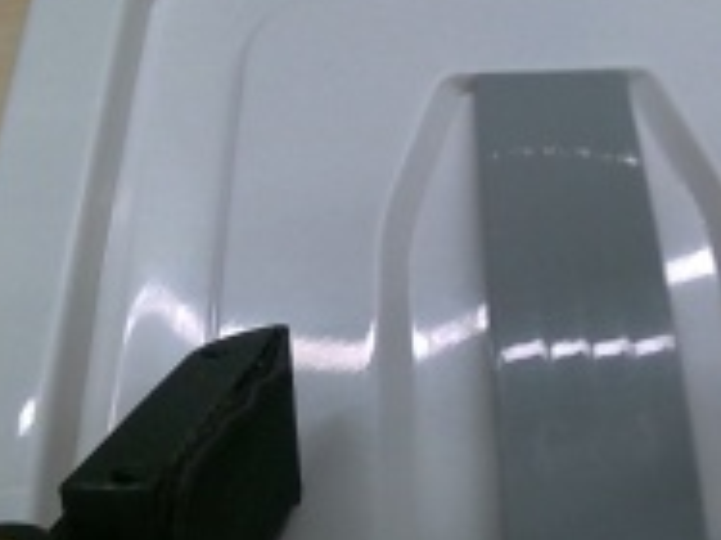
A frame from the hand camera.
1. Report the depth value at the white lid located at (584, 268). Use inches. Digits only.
4.8
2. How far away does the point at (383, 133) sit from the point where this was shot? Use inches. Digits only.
5.5
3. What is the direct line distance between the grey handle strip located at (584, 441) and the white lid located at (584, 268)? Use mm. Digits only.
27
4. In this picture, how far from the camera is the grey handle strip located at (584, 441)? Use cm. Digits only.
11.1
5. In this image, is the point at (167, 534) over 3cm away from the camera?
yes
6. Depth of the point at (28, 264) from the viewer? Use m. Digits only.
0.129
